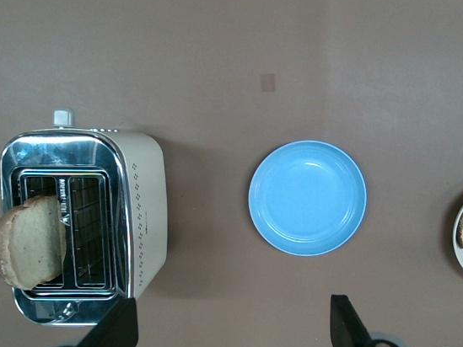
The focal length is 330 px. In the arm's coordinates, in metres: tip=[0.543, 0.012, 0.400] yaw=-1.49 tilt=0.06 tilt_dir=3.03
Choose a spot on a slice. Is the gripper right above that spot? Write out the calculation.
Slice: at (29, 243)
Going straight down, the gripper lands at: (253, 184)
Offset right in the image ≈ -0.253 m
Offset up in the image ≈ -0.035 m
Image right, in the arm's axes = (cos(yaw), sin(yaw)) = (cos(-1.49), sin(-1.49)) = (0.081, -0.997)
Image up, in the arm's axes = (-sin(yaw), cos(yaw)) = (0.997, 0.081)
Move = offset right * image right + offset up * image up = -0.253 * (0.081, -0.997) + (-0.035) * (0.997, 0.081) = (-0.055, 0.249) m
New position = tip + move = (0.543, 0.012) + (-0.055, 0.249) = (0.488, 0.261) m
Distance to move = sqrt((-0.055)^2 + 0.249^2) = 0.255 m
Lined up (within 0.02 m)? 0.255 >= 0.02, so no
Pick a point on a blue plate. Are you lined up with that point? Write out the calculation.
Blue plate: at (307, 194)
Going straight down, the gripper lands at: (253, 184)
Offset right in the image ≈ 0.093 m
Offset up in the image ≈ -0.022 m
Image right, in the arm's axes = (cos(yaw), sin(yaw)) = (cos(-1.49), sin(-1.49)) = (0.081, -0.997)
Image up, in the arm's axes = (-sin(yaw), cos(yaw)) = (0.997, 0.081)
Move = offset right * image right + offset up * image up = 0.093 * (0.081, -0.997) + (-0.022) * (0.997, 0.081) = (-0.014, -0.095) m
New position = tip + move = (0.543, 0.012) + (-0.014, -0.095) = (0.529, -0.083) m
Distance to move = sqrt((-0.014)^2 + (-0.095)^2) = 0.096 m
Lined up (within 0.02 m)? 0.096 >= 0.02, so no
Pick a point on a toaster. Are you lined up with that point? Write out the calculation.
Toaster: at (104, 174)
Going straight down, the gripper lands at: (253, 184)
Offset right in the image ≈ -0.170 m
Offset up in the image ≈ 0.040 m
Image right, in the arm's axes = (cos(yaw), sin(yaw)) = (cos(-1.49), sin(-1.49)) = (0.081, -0.997)
Image up, in the arm's axes = (-sin(yaw), cos(yaw)) = (0.997, 0.081)
Move = offset right * image right + offset up * image up = -0.170 * (0.081, -0.997) + 0.040 * (0.997, 0.081) = (0.026, 0.173) m
New position = tip + move = (0.543, 0.012) + (0.026, 0.173) = (0.569, 0.185) m
Distance to move = sqrt(0.026^2 + 0.173^2) = 0.175 m
Lined up (within 0.02 m)? 0.175 >= 0.02, so no
